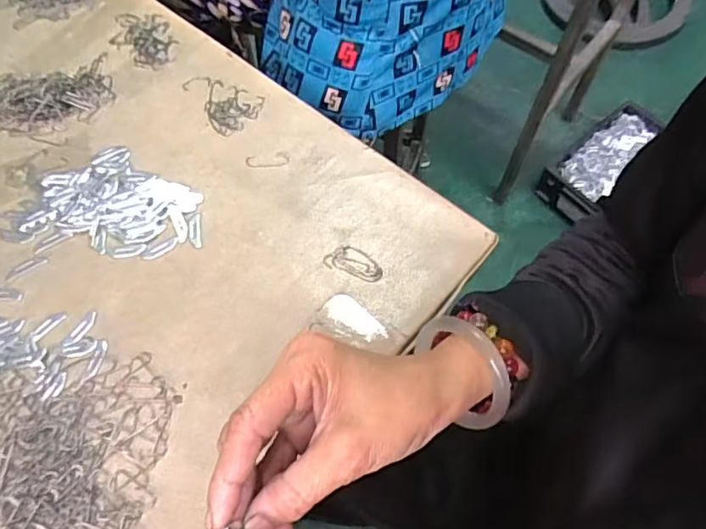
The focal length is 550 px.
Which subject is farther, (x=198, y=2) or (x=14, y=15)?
(x=198, y=2)

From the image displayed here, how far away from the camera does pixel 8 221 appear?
51.0 cm

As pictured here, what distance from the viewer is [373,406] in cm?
24.3

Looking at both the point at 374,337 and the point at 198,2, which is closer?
the point at 374,337

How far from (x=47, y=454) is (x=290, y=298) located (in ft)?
0.71

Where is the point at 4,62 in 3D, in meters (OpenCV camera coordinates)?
(-0.382, -0.222, 0.604)

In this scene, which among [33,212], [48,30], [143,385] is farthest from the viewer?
[48,30]

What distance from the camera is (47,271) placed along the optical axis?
1.596ft

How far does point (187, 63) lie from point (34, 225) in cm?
23.5

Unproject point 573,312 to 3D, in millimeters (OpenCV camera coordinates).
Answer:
(128, 28, 320)

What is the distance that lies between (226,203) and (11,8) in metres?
0.38

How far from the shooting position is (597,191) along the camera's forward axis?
133.2 centimetres

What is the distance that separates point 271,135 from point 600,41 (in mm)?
1049

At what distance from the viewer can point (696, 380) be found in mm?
242

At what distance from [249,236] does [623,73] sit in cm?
155.0

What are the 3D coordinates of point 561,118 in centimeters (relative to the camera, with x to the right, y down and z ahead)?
(59.3, -41.6, 156.5)

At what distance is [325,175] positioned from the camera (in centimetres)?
53.5

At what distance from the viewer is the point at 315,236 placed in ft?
1.65

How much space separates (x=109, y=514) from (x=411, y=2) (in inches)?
23.04

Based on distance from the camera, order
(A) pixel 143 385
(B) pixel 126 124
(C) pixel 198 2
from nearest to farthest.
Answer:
(A) pixel 143 385 < (B) pixel 126 124 < (C) pixel 198 2

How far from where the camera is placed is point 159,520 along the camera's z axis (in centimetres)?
39.5

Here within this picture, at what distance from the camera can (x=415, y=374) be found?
10.26 inches

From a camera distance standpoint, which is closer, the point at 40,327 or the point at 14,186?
the point at 40,327
